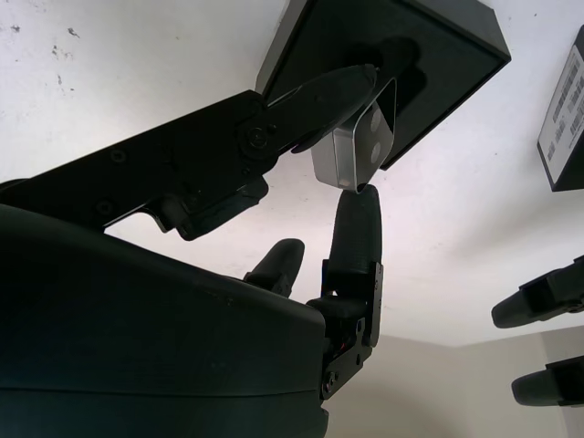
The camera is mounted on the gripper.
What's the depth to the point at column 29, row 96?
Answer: about 231 millimetres
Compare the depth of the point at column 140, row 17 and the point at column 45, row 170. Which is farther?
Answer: the point at column 45, row 170
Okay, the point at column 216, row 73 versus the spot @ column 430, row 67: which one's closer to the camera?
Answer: the spot @ column 430, row 67
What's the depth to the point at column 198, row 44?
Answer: about 192 millimetres
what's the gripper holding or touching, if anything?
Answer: a small silver and white boxy object
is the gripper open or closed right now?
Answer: it's partly closed, with its fingers around a small object.
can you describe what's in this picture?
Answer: a black robot hand has its fingers on a small silver and white object in front of a black box on a white surface, with another dark box bearing a white label and more black fingers at the right.
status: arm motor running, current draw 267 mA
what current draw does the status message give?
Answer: 267 mA
